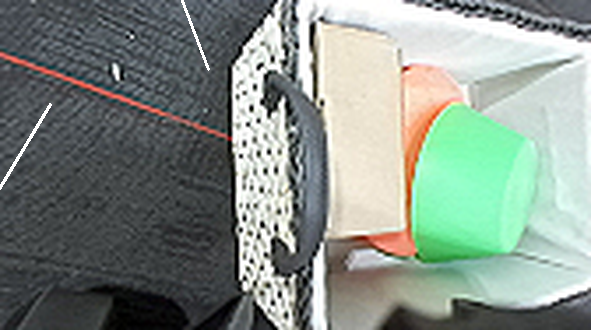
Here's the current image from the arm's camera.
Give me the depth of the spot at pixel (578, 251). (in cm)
In this image, the depth of the spot at pixel (578, 251) is roughly 37.0 centimetres.
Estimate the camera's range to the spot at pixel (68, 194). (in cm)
Looking through the camera, the spot at pixel (68, 194) is about 30.7 centimetres away.
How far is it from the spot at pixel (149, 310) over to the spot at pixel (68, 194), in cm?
The 3D distance between the spot at pixel (149, 310) and the spot at pixel (68, 194) comes to 14.4 centimetres.
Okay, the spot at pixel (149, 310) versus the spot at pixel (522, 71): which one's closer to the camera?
Of the spot at pixel (149, 310) and the spot at pixel (522, 71), nearest the camera position is the spot at pixel (149, 310).
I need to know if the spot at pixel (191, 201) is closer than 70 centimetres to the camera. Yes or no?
yes
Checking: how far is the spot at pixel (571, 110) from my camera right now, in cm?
The spot at pixel (571, 110) lies at roughly 37.2 centimetres from the camera.
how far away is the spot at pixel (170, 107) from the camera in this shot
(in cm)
In camera coordinates, the spot at pixel (170, 107) has a depth of 34.6 centimetres.
